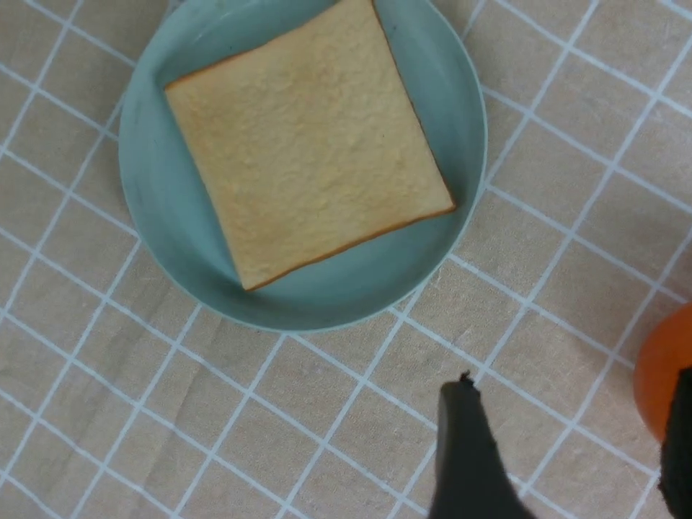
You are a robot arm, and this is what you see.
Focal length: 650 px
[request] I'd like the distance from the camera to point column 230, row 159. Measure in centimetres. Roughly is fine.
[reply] 33 cm
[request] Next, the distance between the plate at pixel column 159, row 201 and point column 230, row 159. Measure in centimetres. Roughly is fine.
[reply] 5 cm
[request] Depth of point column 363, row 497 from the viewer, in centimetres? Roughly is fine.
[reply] 35 cm
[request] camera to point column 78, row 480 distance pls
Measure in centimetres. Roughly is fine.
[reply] 36 cm
